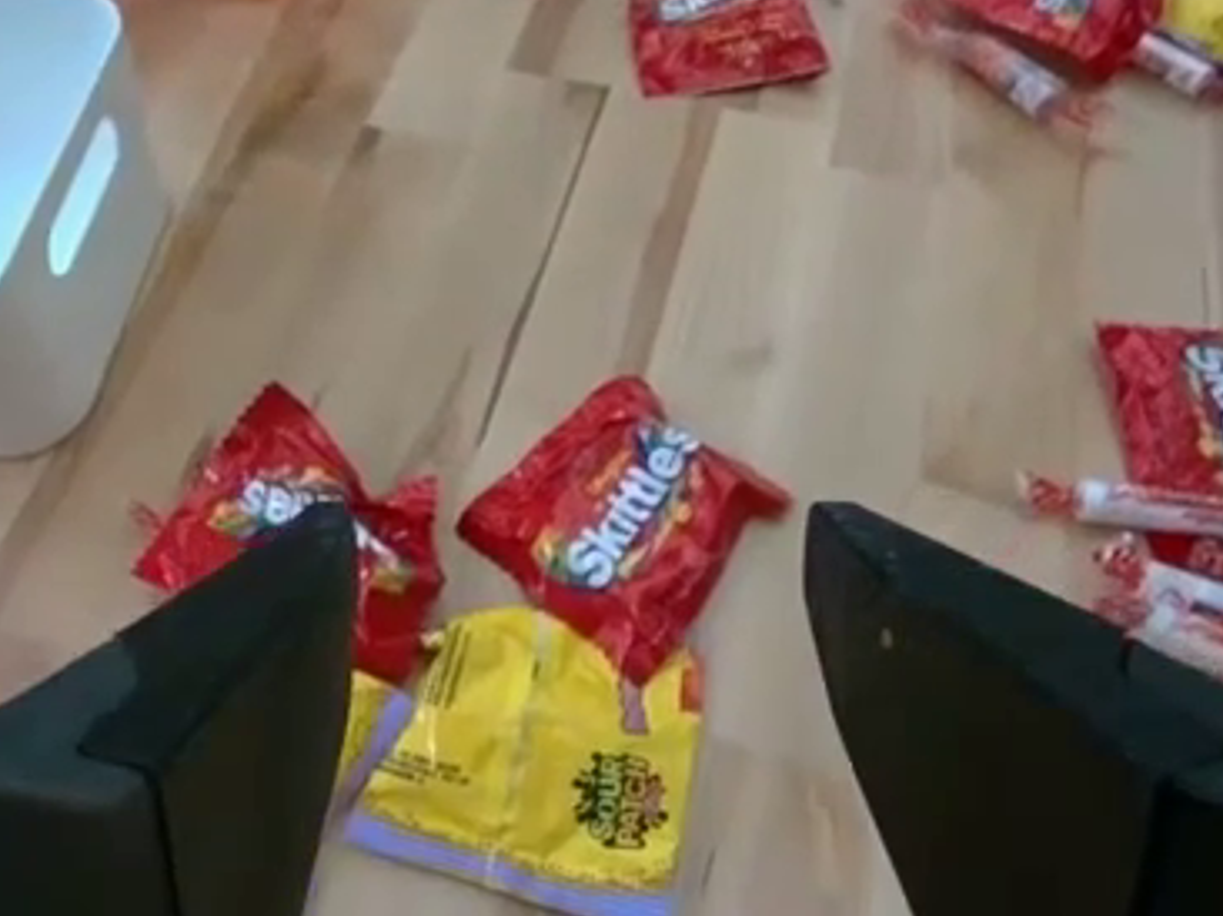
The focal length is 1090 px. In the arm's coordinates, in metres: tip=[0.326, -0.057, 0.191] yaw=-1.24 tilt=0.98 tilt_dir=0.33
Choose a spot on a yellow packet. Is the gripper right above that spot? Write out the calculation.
Yellow packet: at (542, 747)
Spot straight below the gripper: (538, 897)
Gap right in the picture ≈ 0.002 m
Gap up in the picture ≈ 0.033 m
Picture right, in the arm's axes = (cos(yaw), sin(yaw)) = (cos(-1.24), sin(-1.24)) = (0.325, -0.946)
Picture up, in the arm's axes = (-sin(yaw), cos(yaw)) = (0.946, 0.325)
Move = gap right × picture right + gap up × picture up = 0.002 × (0.325, -0.946) + 0.033 × (0.946, 0.325) = (0.032, 0.009) m
Target = tip + move = (0.326, -0.057) + (0.032, 0.009) = (0.358, -0.048) m
Distance to move = √(0.032² + 0.009²) = 0.033 m
Lined up (within 0.02 m)? 0.033 ≥ 0.02, so no
